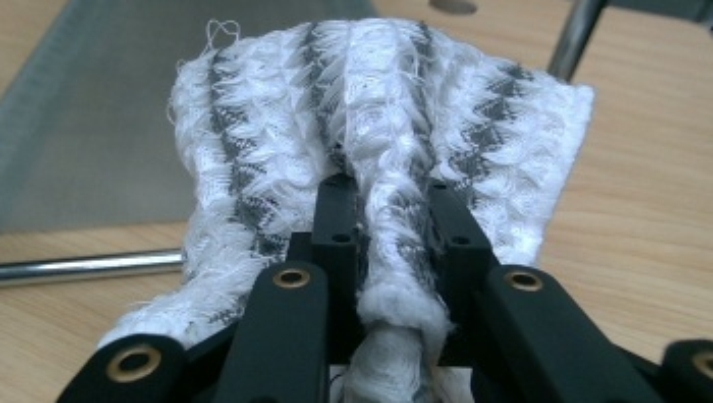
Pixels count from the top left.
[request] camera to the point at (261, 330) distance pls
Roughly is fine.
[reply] Seen from the camera, the point at (261, 330) lies at a depth of 60 millimeters.
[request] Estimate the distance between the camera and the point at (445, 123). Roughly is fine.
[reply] The range from the camera to the point at (445, 123) is 128 millimeters.
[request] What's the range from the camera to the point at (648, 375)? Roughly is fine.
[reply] The distance between the lens and the point at (648, 375) is 62 millimeters.
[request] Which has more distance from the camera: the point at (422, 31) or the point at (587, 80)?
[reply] Comparing the point at (587, 80) with the point at (422, 31), the object at greater depth is the point at (587, 80).
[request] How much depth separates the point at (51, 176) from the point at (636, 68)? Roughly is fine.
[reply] The extra depth of the point at (636, 68) over the point at (51, 176) is 144 millimeters.
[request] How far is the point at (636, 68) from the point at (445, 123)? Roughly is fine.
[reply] The distance from the point at (636, 68) to the point at (445, 123) is 337 millimeters.
